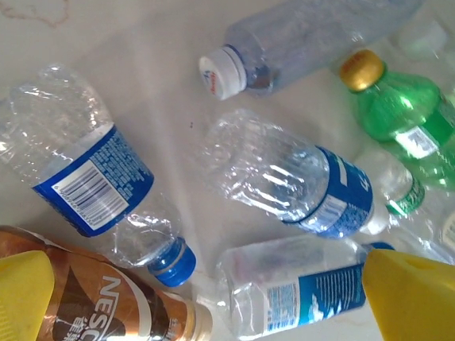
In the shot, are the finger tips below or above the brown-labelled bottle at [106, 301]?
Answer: Above
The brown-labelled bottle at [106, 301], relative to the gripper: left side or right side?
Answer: Left
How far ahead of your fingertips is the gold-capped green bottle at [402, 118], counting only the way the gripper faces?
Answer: 16.0 centimeters
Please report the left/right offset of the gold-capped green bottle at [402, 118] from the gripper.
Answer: 15.4 centimeters right
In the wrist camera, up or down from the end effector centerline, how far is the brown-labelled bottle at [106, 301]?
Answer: 8.2 centimeters down
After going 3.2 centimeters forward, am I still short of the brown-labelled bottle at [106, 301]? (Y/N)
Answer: Y
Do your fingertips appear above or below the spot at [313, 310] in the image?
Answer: Above
